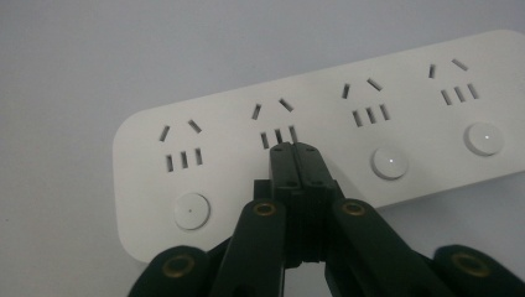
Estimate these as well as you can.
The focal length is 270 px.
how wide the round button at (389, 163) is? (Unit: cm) 1.4 cm
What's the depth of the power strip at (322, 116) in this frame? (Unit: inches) 4.6 in
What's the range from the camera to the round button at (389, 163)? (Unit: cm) 10.9 cm
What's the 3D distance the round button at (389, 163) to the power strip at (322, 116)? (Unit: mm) 33 mm
